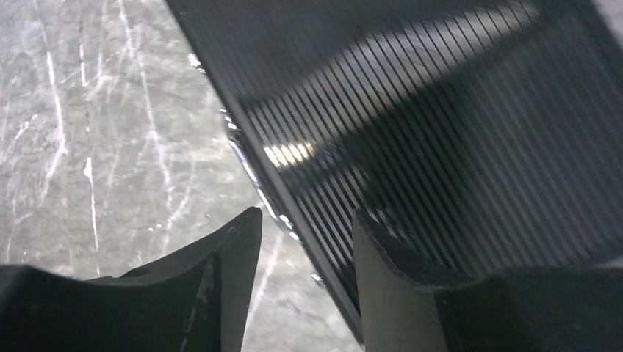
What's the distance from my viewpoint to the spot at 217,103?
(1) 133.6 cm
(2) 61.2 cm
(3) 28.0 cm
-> (3)
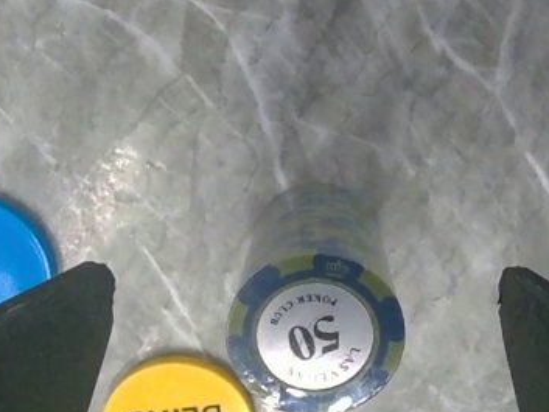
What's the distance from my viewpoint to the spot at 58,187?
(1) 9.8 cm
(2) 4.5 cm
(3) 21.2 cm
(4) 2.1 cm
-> (3)
